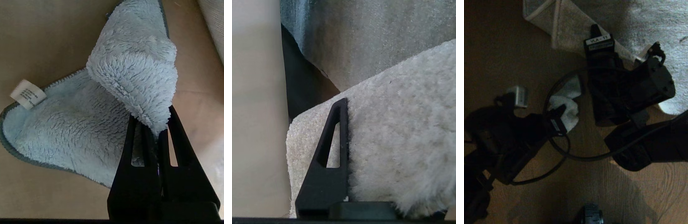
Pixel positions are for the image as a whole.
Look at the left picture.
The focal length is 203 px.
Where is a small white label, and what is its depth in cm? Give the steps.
Position in the image: (28, 94)
Edge pixels: (20, 105), (36, 85)
Apparent size = √((36 − 20)² + (105 − 85)²) = 26 px
Physical size ≈ 2.2 cm
Distance from the camera = focal length × physical size / apparent size = 203 × 2.2 / 26 = 17.2 cm
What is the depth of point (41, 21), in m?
0.182
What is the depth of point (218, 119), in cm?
40.0
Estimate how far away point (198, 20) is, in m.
0.281
